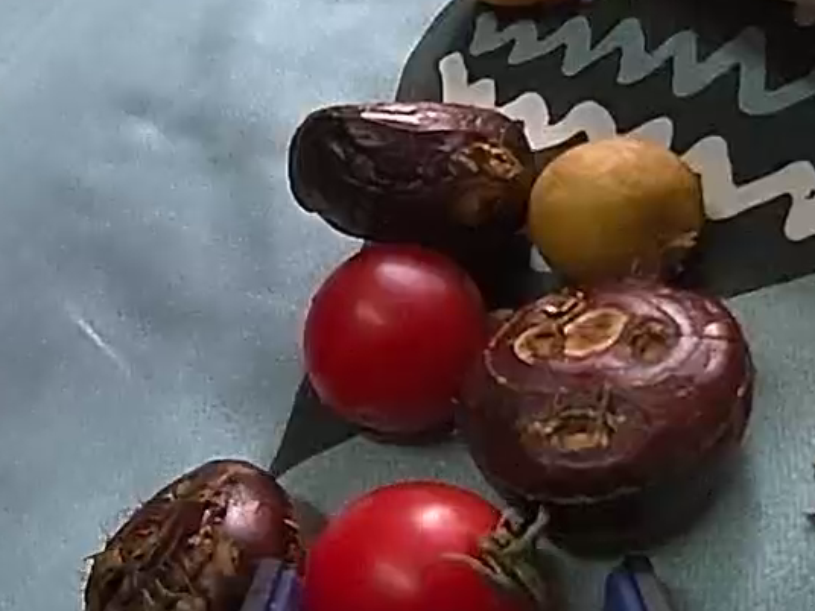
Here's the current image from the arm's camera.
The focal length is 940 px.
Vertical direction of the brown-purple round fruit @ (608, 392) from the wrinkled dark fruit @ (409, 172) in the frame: down
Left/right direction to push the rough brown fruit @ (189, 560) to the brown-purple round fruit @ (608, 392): right.
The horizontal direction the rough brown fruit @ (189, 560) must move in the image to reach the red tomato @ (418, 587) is right.
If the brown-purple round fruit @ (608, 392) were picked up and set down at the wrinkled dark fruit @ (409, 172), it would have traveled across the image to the left.
